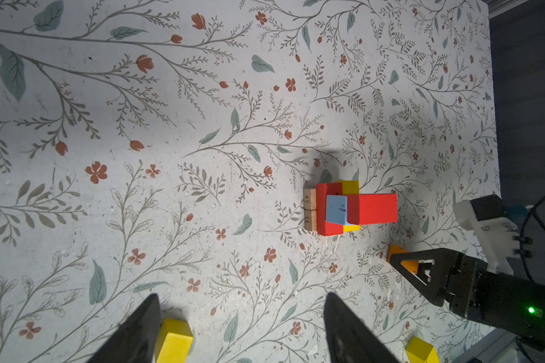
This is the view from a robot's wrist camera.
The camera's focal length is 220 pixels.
Input: How far to the side of the end effector does the yellow cube near x=174, y=342 lie?
Output: Left: 5.8 centimeters.
Input: Sideways, where's the yellow block near x=350, y=185 compared to the fingertips?
Output: Right: 14.2 centimeters.
Input: Which direction along the image's vertical axis must the gripper shift to point at the yellow cube near x=174, y=342?
Output: Down.
Input: Advance the TCP 3 centimeters along its approach direction: would it remain short of the yellow cube near x=174, y=342?
Output: Yep.
